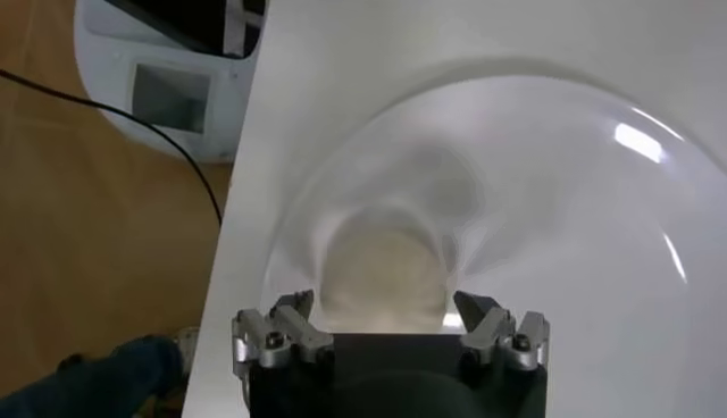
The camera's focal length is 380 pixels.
Is the surface at (494, 63) or is the surface at (136, 147) the farther one from the camera?
[a] the surface at (494, 63)
[b] the surface at (136, 147)
[b] the surface at (136, 147)
Is the surface at (569, 360) or is the surface at (119, 315) the farther one from the camera?
[a] the surface at (569, 360)
[b] the surface at (119, 315)
[b] the surface at (119, 315)
Could you estimate how far the surface at (700, 73) is from the camera?
[a] 0.25 m
[b] 0.41 m
[a] 0.25 m
What distance separates the surface at (217, 374) from the camera?
[a] 0.26 m
[b] 0.51 m
[a] 0.26 m
How far does the camera sit from the surface at (491, 86)?
[a] 0.73 m
[b] 0.24 m
[c] 0.41 m
[b] 0.24 m
